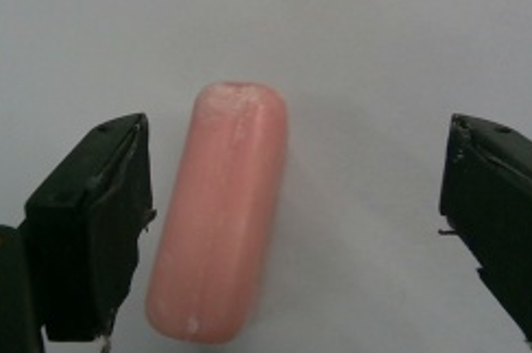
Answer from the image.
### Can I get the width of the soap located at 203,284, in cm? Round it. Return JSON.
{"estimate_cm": 3}

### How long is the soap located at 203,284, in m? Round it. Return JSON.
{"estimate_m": 0.08}

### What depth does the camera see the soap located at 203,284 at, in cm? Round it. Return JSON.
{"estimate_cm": 13}

